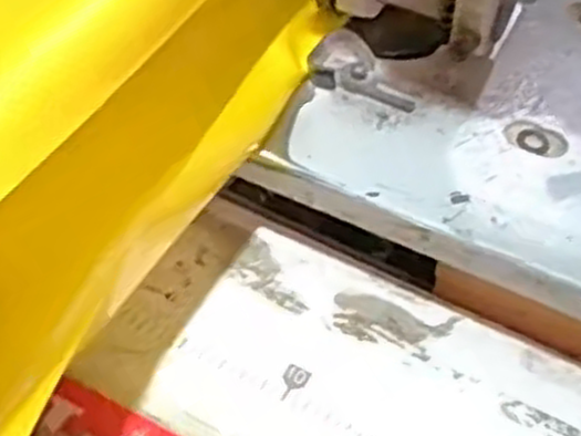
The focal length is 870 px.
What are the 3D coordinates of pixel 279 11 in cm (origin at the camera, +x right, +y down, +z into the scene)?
(-0.5, -9.8, 42.4)

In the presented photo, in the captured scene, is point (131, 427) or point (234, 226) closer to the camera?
point (131, 427)

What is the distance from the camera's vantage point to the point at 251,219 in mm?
417

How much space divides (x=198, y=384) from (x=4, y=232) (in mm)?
100

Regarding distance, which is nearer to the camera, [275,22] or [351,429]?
[351,429]

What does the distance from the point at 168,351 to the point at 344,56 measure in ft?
0.517

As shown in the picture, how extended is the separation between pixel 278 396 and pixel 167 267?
82 millimetres

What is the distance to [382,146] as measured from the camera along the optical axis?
1.258ft

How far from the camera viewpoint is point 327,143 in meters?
0.384

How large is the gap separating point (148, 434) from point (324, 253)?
0.399ft

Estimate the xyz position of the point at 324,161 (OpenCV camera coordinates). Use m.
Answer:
(0.015, -0.024, 0.376)

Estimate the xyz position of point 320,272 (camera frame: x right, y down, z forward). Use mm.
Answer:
(14, 25, 402)

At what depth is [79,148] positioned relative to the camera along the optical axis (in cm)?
36.7

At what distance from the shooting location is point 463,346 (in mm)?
380

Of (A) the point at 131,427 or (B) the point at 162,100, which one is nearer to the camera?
(A) the point at 131,427

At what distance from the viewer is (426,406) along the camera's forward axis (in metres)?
0.362

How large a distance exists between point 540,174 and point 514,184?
0.57 inches

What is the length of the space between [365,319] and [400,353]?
0.87 inches

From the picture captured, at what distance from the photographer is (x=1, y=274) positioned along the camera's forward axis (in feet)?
1.136

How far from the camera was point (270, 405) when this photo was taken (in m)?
0.357

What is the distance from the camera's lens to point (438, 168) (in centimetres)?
37.5
